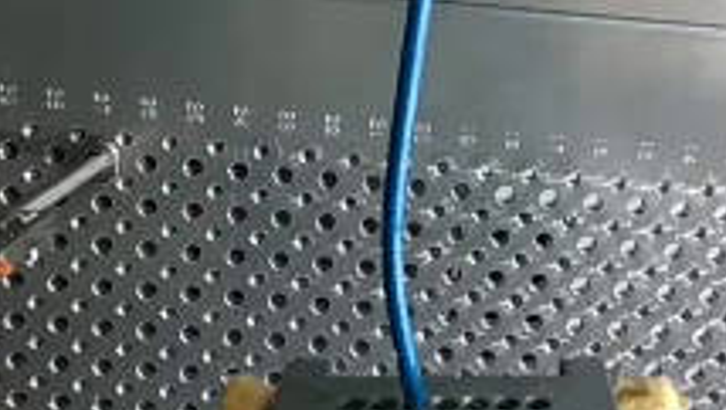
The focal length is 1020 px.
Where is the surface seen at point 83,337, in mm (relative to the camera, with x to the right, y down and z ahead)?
(-130, 62, 485)

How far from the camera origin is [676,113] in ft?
1.455

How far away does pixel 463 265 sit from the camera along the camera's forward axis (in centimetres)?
46.6

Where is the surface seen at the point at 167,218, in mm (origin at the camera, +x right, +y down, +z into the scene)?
(-88, 6, 468)

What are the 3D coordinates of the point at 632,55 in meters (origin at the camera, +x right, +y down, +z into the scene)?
(0.116, -0.064, 0.438)

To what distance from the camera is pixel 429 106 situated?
449 mm

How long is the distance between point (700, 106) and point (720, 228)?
0.188 ft

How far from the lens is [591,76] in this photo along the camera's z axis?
441 millimetres

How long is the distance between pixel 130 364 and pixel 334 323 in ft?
0.322

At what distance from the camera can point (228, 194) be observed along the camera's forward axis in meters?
0.464

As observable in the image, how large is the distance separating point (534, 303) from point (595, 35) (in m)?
0.124

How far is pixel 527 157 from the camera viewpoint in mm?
452

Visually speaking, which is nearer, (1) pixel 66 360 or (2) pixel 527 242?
(2) pixel 527 242

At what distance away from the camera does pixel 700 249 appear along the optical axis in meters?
0.458

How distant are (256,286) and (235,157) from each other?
0.061 metres

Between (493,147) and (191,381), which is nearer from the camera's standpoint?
(493,147)

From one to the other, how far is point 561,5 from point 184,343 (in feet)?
0.756

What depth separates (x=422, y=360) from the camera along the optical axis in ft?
1.573

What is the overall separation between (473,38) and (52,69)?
18.1 centimetres

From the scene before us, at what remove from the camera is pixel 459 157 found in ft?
1.489
